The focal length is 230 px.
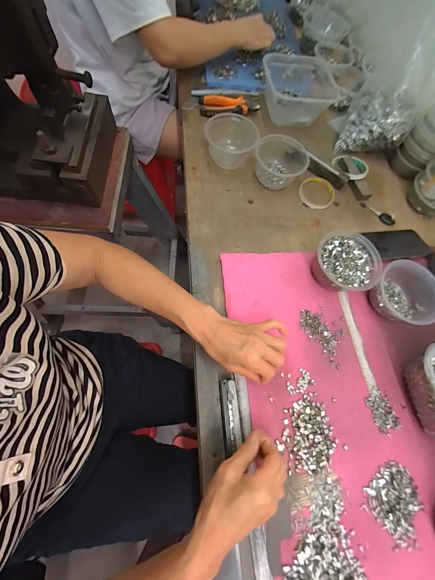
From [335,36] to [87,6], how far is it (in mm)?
676

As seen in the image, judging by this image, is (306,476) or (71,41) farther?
(71,41)

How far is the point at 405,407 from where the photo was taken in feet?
1.242

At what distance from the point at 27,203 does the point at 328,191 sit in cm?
66.0

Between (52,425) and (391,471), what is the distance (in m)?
0.477

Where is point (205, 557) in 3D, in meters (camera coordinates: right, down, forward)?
(-0.012, 0.266, 0.226)

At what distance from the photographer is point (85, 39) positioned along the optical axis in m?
0.587

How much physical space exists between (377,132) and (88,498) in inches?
37.54

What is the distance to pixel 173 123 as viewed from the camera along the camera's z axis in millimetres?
720

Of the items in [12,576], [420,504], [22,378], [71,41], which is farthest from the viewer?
[71,41]

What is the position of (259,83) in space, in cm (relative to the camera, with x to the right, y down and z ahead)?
(11.7, -56.9, 62.8)

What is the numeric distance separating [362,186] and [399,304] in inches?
11.44

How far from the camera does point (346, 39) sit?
68.7 cm

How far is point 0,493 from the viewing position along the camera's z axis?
0.212m

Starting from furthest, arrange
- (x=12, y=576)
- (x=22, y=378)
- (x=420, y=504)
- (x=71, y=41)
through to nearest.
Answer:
(x=71, y=41) → (x=12, y=576) → (x=420, y=504) → (x=22, y=378)

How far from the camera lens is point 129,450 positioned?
474 millimetres

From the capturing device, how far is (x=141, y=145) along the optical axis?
0.782 m

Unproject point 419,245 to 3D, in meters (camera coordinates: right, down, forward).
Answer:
(0.519, -0.115, 0.586)

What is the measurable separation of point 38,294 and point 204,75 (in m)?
0.692

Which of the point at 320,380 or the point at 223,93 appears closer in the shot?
the point at 320,380

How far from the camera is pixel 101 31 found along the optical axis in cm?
55.5

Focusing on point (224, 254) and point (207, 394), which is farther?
point (224, 254)

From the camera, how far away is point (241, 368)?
0.319 metres
